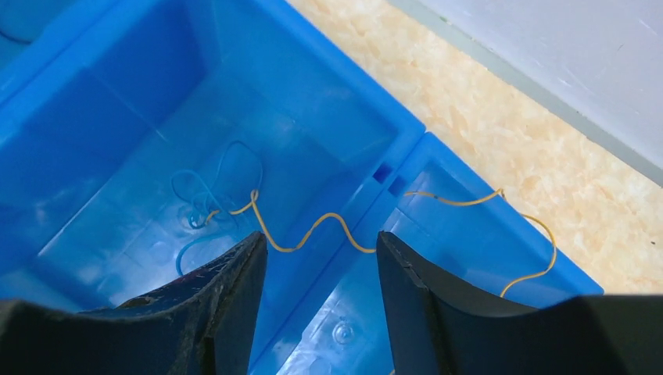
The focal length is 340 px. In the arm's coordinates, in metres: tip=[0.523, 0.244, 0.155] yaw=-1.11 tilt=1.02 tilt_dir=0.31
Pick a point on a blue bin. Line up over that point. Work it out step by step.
Blue bin: at (203, 87)
Spot straight below the gripper: (314, 236)
Offset right in the picture ≈ -0.069 m
Offset up in the picture ≈ 0.113 m
Picture right, in the arm's axes = (cos(yaw), sin(yaw)) = (cos(-1.11), sin(-1.11)) = (0.445, -0.896)
Picture up, in the arm's axes = (-sin(yaw), cos(yaw)) = (0.896, 0.445)
Move = offset right × picture right + offset up × picture up = -0.069 × (0.445, -0.896) + 0.113 × (0.896, 0.445) = (0.071, 0.112) m
New position = tip + move = (0.523, 0.244) + (0.071, 0.112) = (0.594, 0.356) m
Distance to move = √(0.071² + 0.112²) = 0.133 m
Lined up already (within 0.02 m)? 0.133 ≥ 0.02, so no
